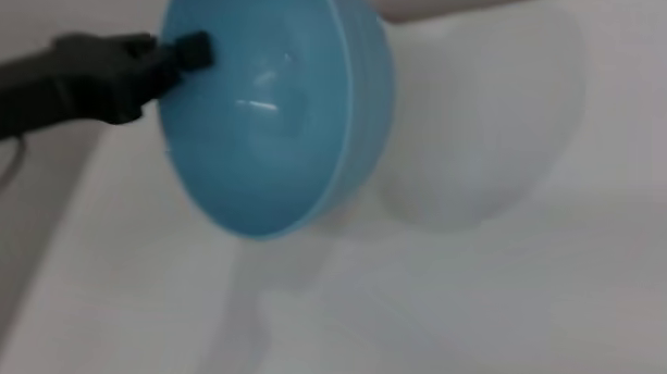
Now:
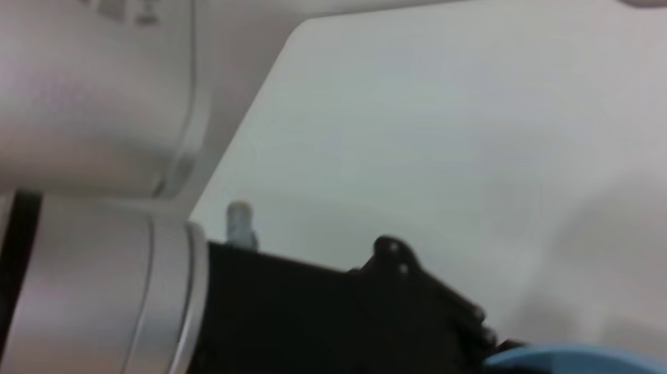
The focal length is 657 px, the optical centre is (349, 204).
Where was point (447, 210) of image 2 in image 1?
hidden
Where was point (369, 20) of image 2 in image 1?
hidden
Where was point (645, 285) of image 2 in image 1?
[406, 243]
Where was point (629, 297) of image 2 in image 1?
[395, 255]
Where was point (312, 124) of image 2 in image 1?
[151, 143]
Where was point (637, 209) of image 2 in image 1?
[398, 183]
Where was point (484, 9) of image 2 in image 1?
hidden
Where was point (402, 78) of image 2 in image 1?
hidden
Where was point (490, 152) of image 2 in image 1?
hidden
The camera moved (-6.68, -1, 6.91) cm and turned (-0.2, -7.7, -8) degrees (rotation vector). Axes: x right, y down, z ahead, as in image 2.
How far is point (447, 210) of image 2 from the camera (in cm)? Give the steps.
Same point in image 1: hidden, so can't triangulate
Estimated depth ≈ 47.3 cm
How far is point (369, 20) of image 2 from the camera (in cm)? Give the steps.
Same point in image 1: hidden, so can't triangulate
Estimated depth ≈ 65.9 cm
